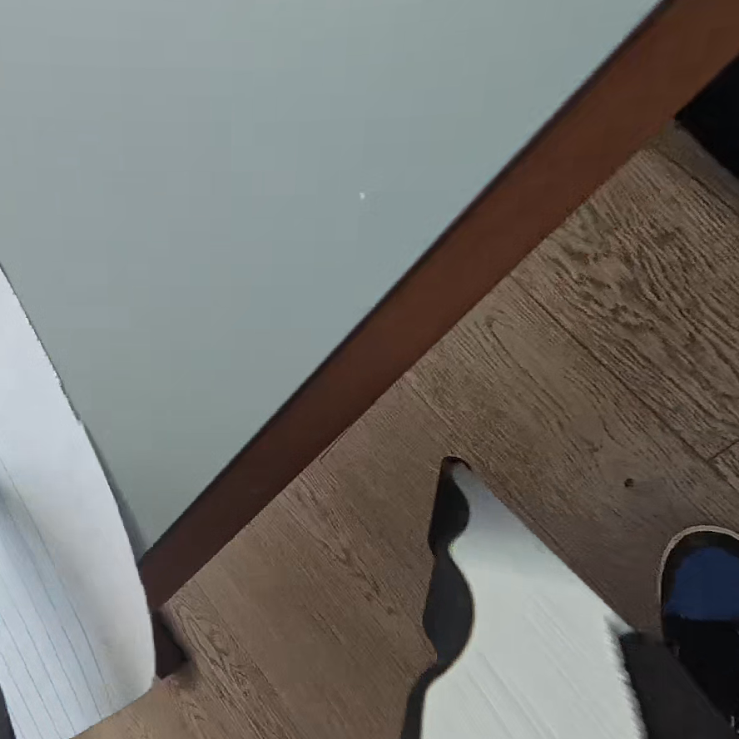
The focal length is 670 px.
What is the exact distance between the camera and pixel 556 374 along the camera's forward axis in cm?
83.2

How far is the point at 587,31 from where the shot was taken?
0.265 ft

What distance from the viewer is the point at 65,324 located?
0.117 metres

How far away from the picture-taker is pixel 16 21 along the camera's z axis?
0.120 m

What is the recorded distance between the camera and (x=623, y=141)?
0.333 feet
